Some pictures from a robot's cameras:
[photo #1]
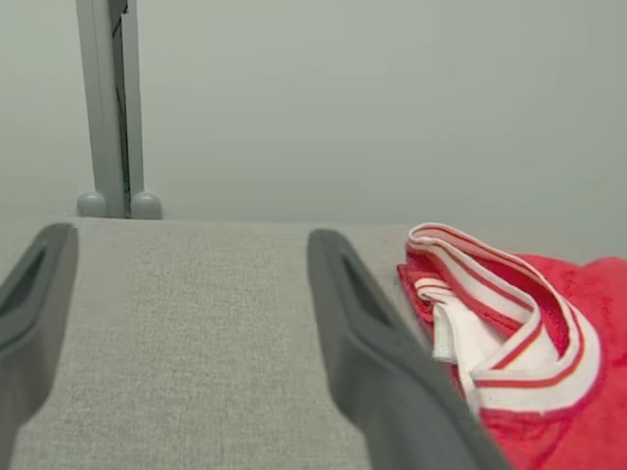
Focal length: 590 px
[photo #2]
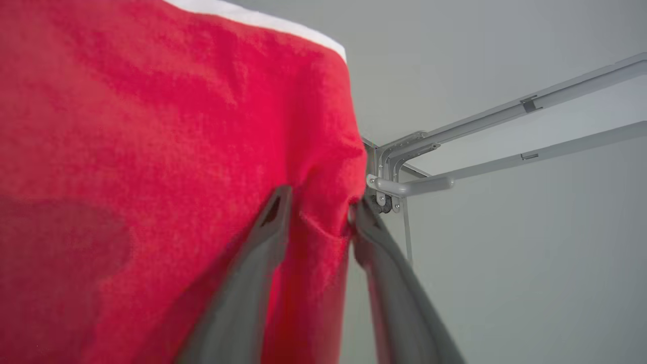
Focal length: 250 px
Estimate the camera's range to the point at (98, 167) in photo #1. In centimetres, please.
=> 70.8 cm from the camera.
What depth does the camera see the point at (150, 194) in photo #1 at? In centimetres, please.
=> Around 73.7 cm.
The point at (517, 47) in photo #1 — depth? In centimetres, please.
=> I'd say 68.7 cm.
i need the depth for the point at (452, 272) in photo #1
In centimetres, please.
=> The depth is 36.3 cm.
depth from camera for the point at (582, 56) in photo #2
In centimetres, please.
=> Depth: 35.8 cm.
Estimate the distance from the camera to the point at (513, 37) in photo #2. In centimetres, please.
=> I'd say 35.6 cm.
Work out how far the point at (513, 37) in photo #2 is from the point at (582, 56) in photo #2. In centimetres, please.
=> That's roughly 11.8 cm.
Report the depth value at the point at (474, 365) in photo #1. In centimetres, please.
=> About 30.6 cm from the camera.
